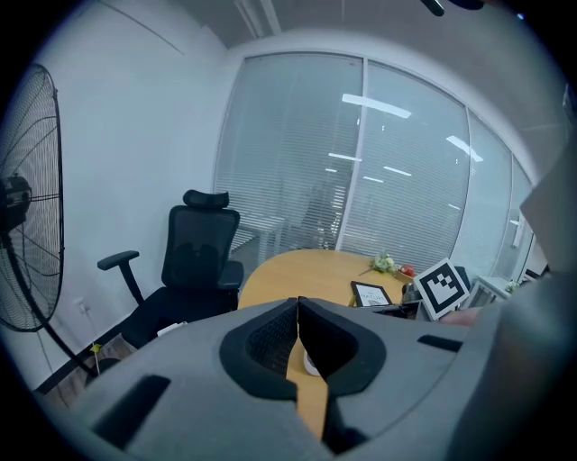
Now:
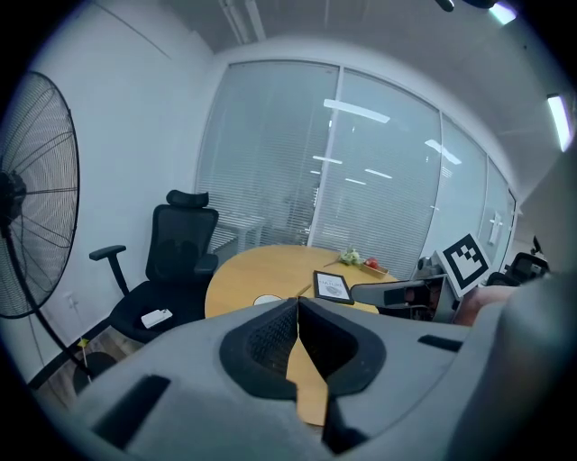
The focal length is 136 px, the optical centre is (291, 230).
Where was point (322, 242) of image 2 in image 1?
[351, 246]
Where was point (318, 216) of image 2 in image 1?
[347, 218]
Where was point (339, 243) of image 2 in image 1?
[368, 247]
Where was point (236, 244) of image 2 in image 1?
[257, 247]
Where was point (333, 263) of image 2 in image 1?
[367, 271]
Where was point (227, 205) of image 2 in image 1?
[247, 205]
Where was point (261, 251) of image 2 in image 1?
[289, 257]
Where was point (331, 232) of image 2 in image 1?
[360, 235]
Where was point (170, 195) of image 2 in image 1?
[187, 196]
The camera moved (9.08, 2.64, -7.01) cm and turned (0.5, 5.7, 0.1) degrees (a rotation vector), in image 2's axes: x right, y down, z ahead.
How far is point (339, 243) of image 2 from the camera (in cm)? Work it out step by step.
Match in image 1: (368, 247)
Lens distortion: too large to triangulate
Depth ≈ 100.8 cm
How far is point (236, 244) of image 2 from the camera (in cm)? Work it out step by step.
Match in image 1: (257, 247)
Lens distortion: small
Without the rotation = (257, 247) rotated by (-0.5, -5.7, -0.1) degrees = (242, 249)
Shift in x = 242 - 236 = 6 px, too small to triangulate
Depth ≈ 110.0 cm
